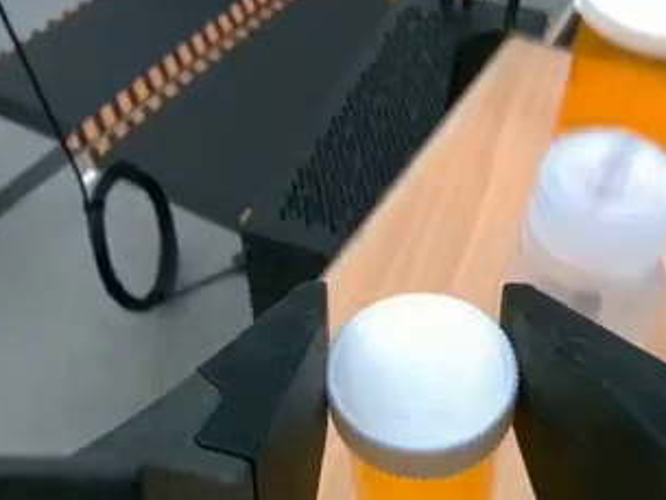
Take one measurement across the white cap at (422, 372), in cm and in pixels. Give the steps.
Real size: about 2.5 cm
Opposite edges: (422, 295), (422, 477)
Apparent size = 477 - 295 = 182 px
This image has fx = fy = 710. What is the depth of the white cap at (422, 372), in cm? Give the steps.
Distance from the camera = focal length * real size / apparent size = 710 * 2.5 / 182 = 9.8 cm
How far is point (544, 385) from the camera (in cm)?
8.6
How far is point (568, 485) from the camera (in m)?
0.08
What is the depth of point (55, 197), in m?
1.60
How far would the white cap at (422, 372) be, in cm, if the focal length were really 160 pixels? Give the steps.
Distance from the camera = focal length * real size / apparent size = 160 * 2.5 / 182 = 2.2 cm
